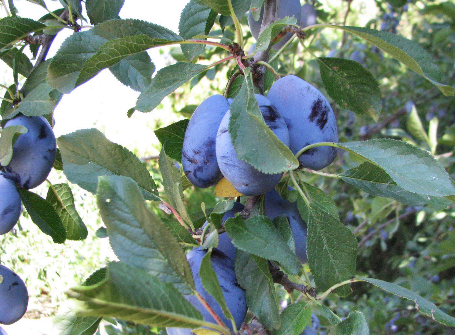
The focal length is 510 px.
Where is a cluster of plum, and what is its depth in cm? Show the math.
Location: (281, 117)
Opposite edges: (181, 161), (333, 112)
Size in the image = sqrt((333 - 181)^2 + (161 - 112)^2) = 160 px
Physical size: about 8.4 cm
Distance = focal length * physical size / size in the image = 510 * 8.4 / 160 = 26.8 cm
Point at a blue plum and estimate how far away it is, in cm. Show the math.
Location: (241, 167)
Opposite edges: (238, 190), (266, 98)
Size in the image = sqrt((266 - 238)^2 + (190 - 98)^2) = 96 px
Physical size: about 4.6 cm
Distance = focal length * physical size / size in the image = 510 * 4.6 / 96 = 24.4 cm
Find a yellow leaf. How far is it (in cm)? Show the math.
Location: (226, 189)
Opposite edges: (216, 185), (240, 195)
Size in the image = sqrt((240 - 216)^2 + (195 - 185)^2) = 26 px
Physical size: about 1.5 cm
Distance = focal length * physical size / size in the image = 510 * 1.5 / 26 = 29.4 cm
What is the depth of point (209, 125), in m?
0.265
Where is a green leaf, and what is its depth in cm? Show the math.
Location: (136, 299)
Opposite edges: (69, 289), (218, 326)
Size in the image = sqrt((218 - 69)^2 + (326 - 289)^2) = 154 px
Physical size: about 5.5 cm
Distance = focal length * physical size / size in the image = 510 * 5.5 / 154 = 18.2 cm
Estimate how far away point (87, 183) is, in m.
0.252
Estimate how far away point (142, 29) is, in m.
0.278
